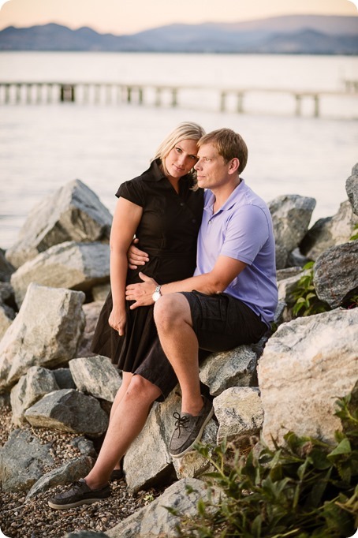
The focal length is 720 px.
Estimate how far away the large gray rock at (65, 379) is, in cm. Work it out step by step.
Edges: (60, 368), (67, 388)
True size ≈ 15.0 cm
Size in pixels = √((67 - 60)² + (388 - 368)²) = 21 px
Depth = focal length · true size / size in pixels = 720 · 15.0 / 21 = 514.3 cm
